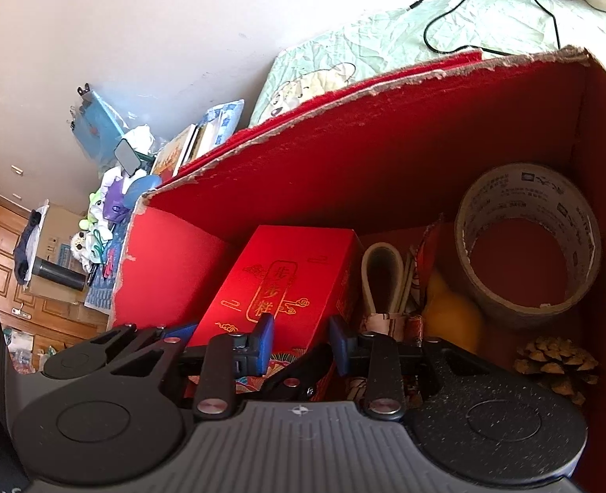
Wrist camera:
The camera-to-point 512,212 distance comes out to 6.2 inches.
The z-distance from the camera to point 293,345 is 5.8 inches.
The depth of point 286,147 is 5.7 inches.
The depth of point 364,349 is 3.8 inches.
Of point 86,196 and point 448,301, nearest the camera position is point 448,301.
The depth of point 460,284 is 6.0 inches.
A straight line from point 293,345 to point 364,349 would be 2.4 inches long.
